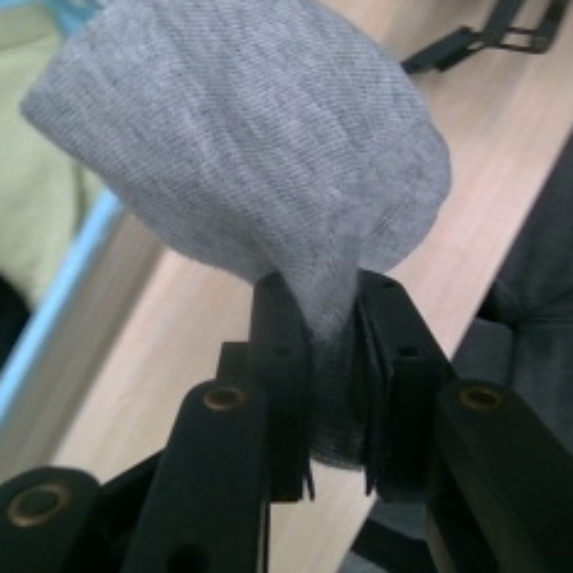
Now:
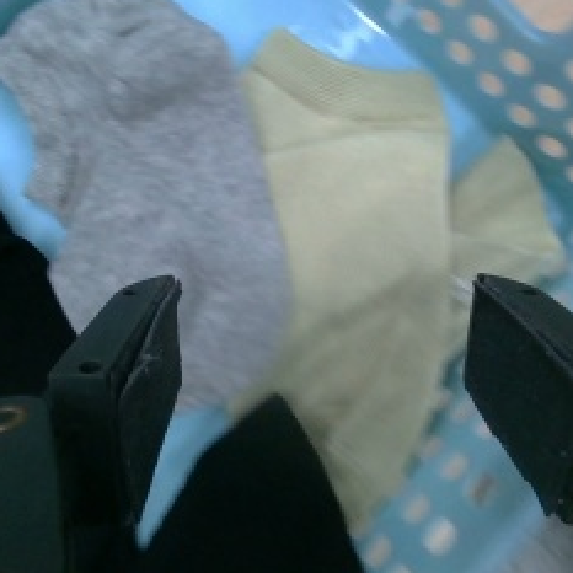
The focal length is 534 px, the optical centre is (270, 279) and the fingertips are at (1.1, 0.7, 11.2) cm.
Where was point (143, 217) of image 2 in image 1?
out of view
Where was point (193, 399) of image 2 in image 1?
out of view
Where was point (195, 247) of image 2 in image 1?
out of view
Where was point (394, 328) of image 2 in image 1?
[52, 196]
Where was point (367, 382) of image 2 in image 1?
[45, 240]
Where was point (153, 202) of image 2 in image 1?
out of view
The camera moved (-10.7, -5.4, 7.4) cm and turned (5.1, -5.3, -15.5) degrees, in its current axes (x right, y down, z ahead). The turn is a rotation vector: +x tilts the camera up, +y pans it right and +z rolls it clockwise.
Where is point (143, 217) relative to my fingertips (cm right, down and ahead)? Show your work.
Match in image 1: out of view, so can't triangulate
Depth ≈ 17.0 cm
Right of the camera = (x - centre x) · depth / focal length = (143 - 270) · 17.0 / 534 = -4.0 cm
Down from the camera = (y - centre y) · depth / focal length = (217 - 279) · 17.0 / 534 = -2.0 cm
Offset = (right, down, depth) - fingertips = (-4.0, -2.0, 17.0) - (1.1, 0.7, 11.2) = (-5.1, -2.7, 5.8) cm
Is that point where the fingertips would close? no
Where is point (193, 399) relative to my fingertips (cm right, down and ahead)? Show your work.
Match in image 1: out of view, so can't triangulate
Depth ≈ 16.9 cm
Right of the camera = (x - centre x) · depth / focal length = (193 - 270) · 16.9 / 534 = -2.4 cm
Down from the camera = (y - centre y) · depth / focal length = (399 - 279) · 16.9 / 534 = 3.8 cm
Offset = (right, down, depth) - fingertips = (-2.4, 3.8, 16.9) - (1.1, 0.7, 11.2) = (-3.5, 3.1, 5.7) cm
Is that point where the fingertips would close? no
